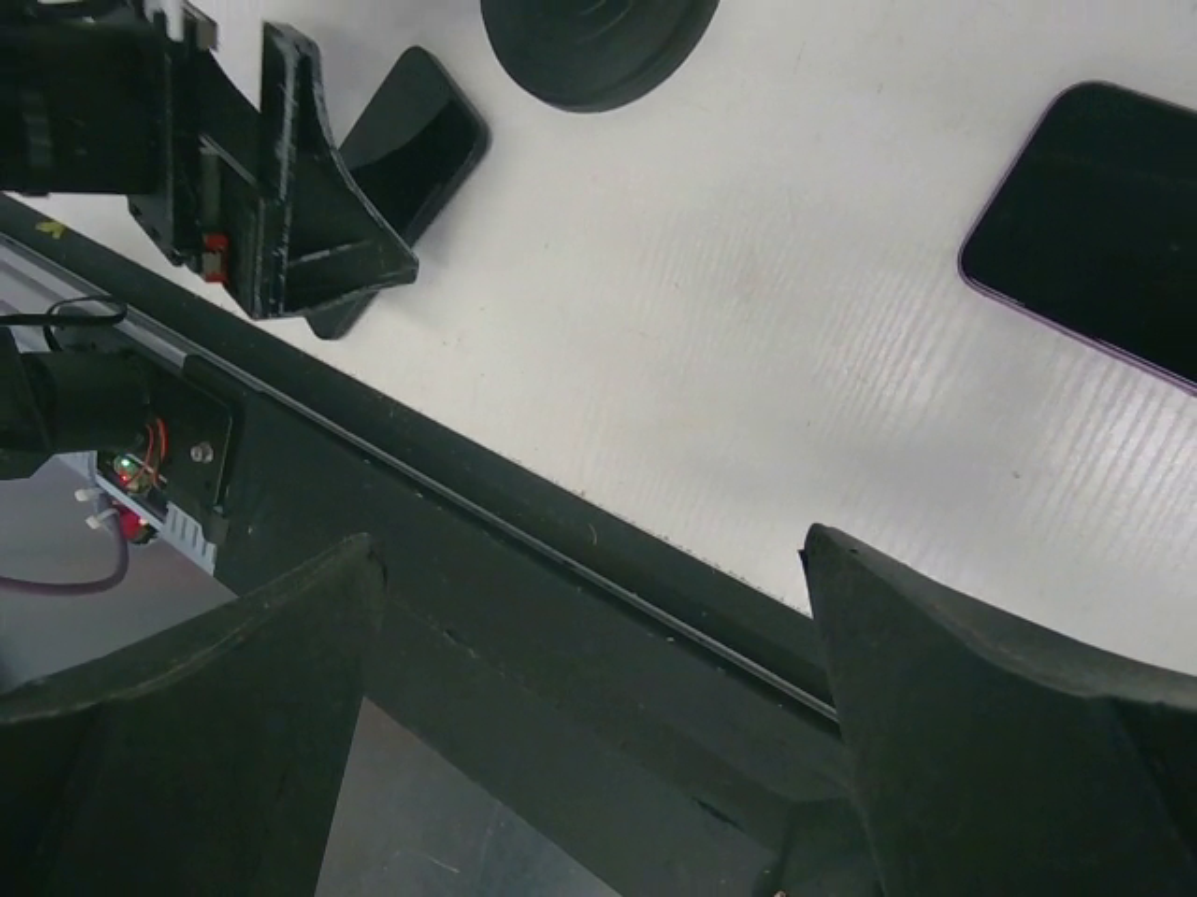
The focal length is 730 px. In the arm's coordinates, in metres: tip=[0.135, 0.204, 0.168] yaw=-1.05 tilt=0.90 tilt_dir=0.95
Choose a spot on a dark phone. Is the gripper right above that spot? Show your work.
Dark phone: pixel (408, 182)
Going straight down, the gripper lands at: (787, 470)
Gap right in the image ≈ -0.186 m
Gap up in the image ≈ 0.134 m
Image right, in the arm's axes = (cos(yaw), sin(yaw)) = (cos(-1.05), sin(-1.05)) = (0.498, -0.867)
Image up, in the arm's axes = (-sin(yaw), cos(yaw)) = (0.867, 0.498)
Move = gap right * image right + gap up * image up = -0.186 * (0.498, -0.867) + 0.134 * (0.867, 0.498) = (0.024, 0.228) m
New position = tip + move = (0.135, 0.204) + (0.024, 0.228) = (0.159, 0.432) m
Length of the move = sqrt(0.024^2 + 0.228^2) = 0.229 m
Lined up (within 0.02 m)? 0.229 >= 0.02, so no
